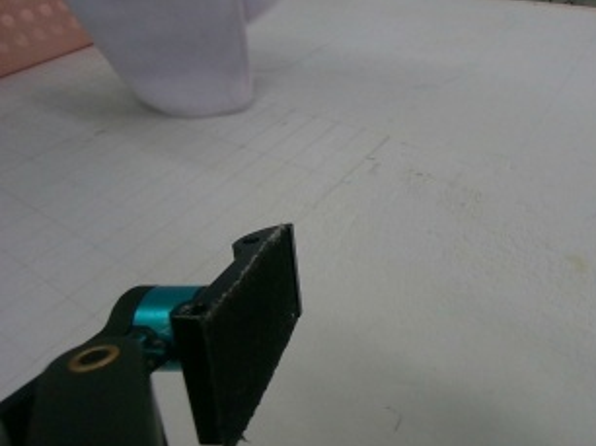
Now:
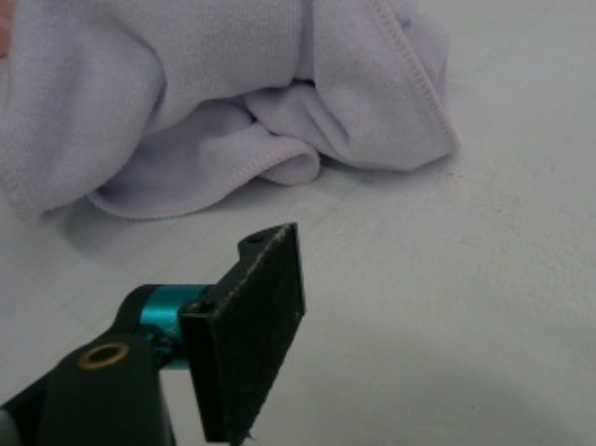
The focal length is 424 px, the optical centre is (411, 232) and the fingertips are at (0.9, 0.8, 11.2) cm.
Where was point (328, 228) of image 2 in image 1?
[308, 224]
